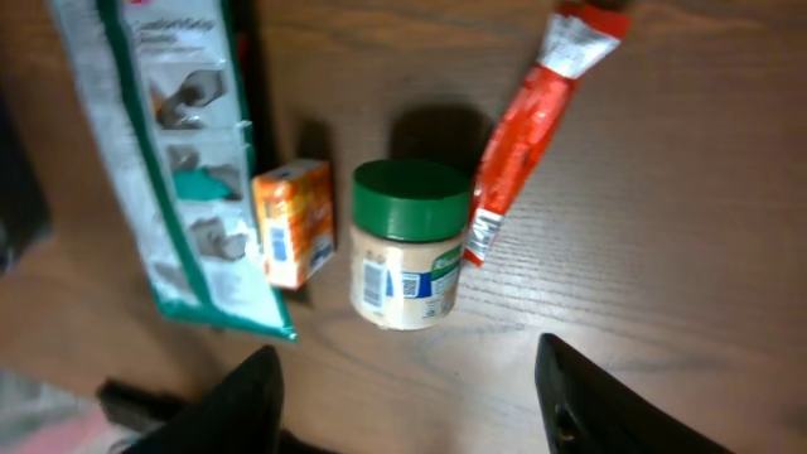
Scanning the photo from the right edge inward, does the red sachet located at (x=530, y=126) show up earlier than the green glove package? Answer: yes
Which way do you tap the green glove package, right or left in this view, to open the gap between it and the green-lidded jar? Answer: left
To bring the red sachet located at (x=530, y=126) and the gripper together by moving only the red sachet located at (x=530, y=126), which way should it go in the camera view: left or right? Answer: left
